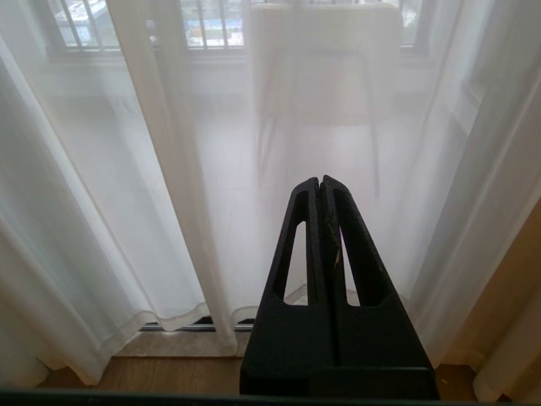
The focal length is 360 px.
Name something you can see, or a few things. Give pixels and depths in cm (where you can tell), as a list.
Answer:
- curtains (153, 170)
- chair (323, 61): 57.3 cm

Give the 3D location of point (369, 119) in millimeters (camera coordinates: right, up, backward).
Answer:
(182, 152, -655)

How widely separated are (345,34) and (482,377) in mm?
949

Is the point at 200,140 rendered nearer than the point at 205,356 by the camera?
Yes

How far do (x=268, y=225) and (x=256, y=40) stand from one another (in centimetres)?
41.0

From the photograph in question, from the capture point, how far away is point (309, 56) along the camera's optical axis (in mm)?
565

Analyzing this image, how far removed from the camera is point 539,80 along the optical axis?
46.9 cm

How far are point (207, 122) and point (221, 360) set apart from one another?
29.89 inches

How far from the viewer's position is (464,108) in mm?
627

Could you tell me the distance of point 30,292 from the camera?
0.801 meters

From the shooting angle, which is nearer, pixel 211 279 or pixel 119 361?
pixel 211 279

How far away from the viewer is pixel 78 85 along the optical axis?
0.584 m

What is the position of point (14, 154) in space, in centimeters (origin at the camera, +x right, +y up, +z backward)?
(-45.1, 8.5, -66.6)

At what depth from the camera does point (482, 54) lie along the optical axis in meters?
0.555

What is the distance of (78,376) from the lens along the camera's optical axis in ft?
3.453

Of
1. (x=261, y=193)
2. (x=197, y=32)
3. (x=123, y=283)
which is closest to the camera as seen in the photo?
(x=197, y=32)

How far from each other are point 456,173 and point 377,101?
231 millimetres

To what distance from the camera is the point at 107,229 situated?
0.821 metres
